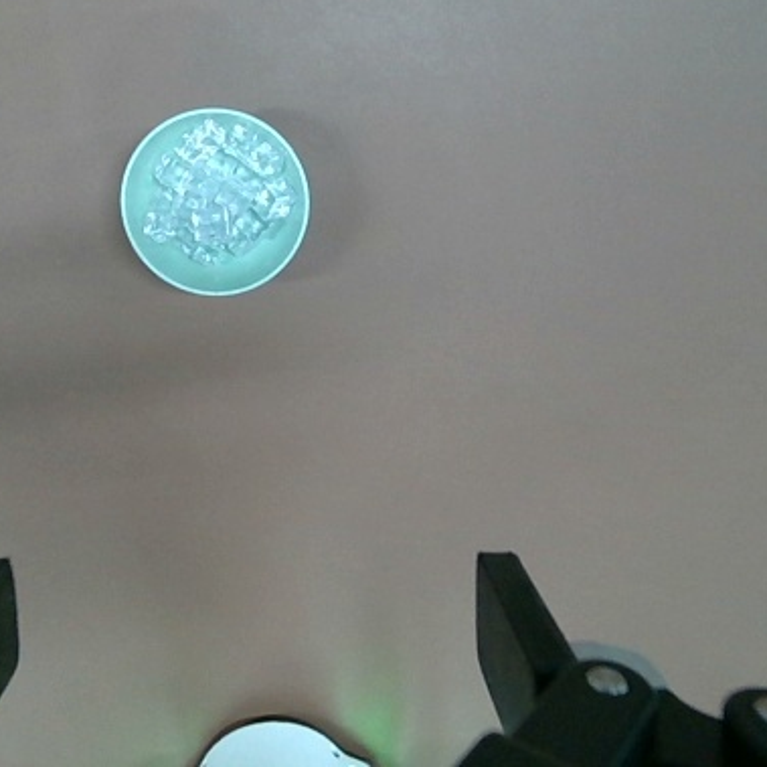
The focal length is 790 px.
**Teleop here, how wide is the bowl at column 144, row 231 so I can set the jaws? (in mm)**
135 mm

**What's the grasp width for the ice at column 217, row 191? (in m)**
0.102 m

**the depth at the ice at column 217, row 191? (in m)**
0.578 m

